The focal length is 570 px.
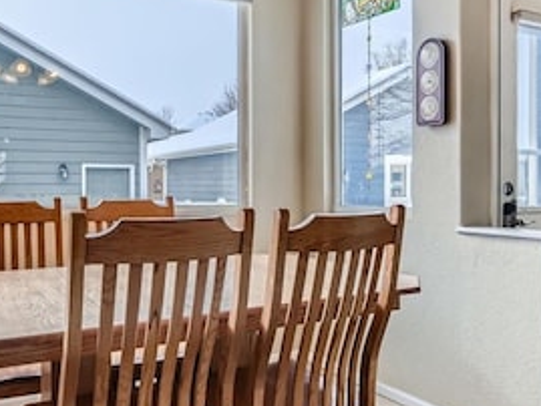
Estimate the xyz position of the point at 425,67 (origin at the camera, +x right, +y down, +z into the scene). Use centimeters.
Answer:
(75, -67, 284)

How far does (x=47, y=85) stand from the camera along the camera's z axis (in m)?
2.95

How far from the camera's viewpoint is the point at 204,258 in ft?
4.44

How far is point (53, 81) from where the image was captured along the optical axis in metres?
2.96

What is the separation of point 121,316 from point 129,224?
376 mm

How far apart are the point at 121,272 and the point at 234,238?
1.08m

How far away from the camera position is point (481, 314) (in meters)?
2.64

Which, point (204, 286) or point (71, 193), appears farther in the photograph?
point (71, 193)

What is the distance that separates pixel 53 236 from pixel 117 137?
0.79 metres

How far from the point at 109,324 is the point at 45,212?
1413 millimetres

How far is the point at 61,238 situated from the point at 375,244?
4.85ft

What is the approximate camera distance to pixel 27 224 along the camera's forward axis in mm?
2461

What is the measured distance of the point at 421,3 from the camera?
9.53 ft

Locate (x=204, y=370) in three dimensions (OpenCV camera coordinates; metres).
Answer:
(-0.17, 0.43, 1.46)

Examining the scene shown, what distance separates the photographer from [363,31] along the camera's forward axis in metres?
3.39

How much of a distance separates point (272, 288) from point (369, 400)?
22.4 inches

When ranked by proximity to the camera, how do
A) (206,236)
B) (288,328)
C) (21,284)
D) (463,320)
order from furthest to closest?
(463,320)
(21,284)
(288,328)
(206,236)

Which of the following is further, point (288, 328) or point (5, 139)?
point (5, 139)

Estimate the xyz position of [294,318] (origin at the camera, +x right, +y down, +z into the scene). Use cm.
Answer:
(6, 31, 159)

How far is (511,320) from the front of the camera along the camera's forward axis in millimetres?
2505

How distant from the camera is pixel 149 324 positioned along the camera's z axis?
4.42 feet

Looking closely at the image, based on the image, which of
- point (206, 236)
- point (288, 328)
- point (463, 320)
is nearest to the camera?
point (206, 236)
